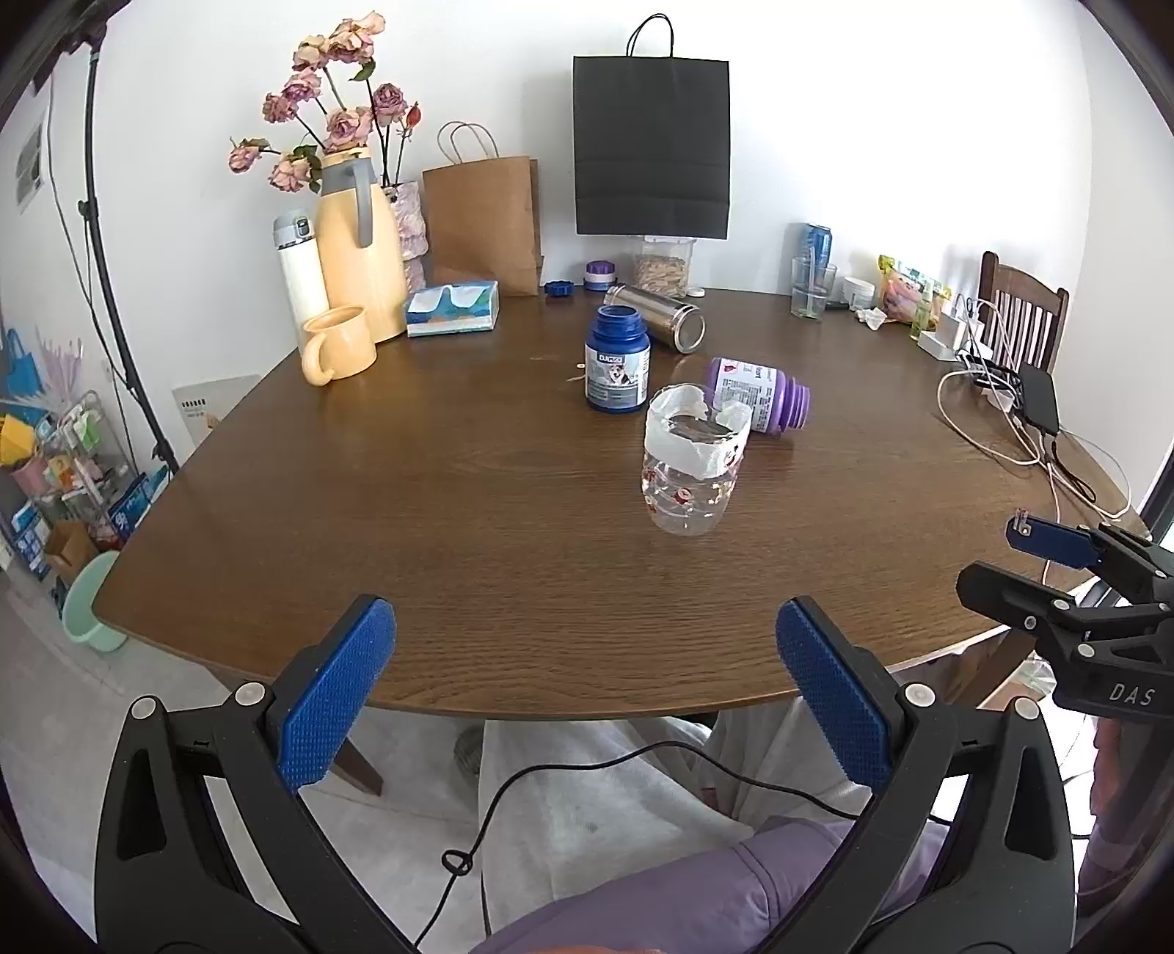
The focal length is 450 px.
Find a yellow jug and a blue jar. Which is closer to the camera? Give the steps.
Yellow jug: pixel (359, 249), depth ≈ 52.6 cm
Blue jar: pixel (617, 361), depth ≈ 41.1 cm
Depths: 41.1 < 52.6
Closer to the camera: blue jar
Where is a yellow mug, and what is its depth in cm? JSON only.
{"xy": [337, 353], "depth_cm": 50.8}
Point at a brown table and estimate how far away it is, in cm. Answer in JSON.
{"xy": [440, 514], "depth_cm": 33.7}
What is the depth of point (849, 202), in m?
0.69
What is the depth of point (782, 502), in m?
0.34
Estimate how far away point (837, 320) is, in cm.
72.8
